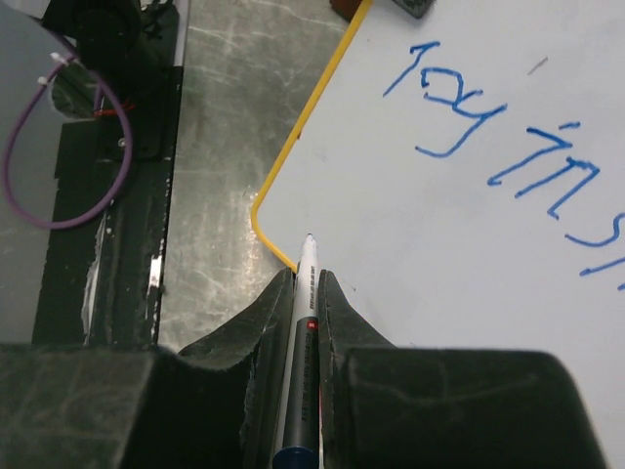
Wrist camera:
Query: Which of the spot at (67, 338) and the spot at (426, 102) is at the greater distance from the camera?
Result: the spot at (67, 338)
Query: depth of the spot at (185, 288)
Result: 14.6 in
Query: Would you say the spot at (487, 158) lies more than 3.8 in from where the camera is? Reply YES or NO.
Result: YES
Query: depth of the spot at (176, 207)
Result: 15.5 in
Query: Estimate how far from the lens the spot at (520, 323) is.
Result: 10.1 in
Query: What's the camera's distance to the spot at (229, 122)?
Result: 16.4 in
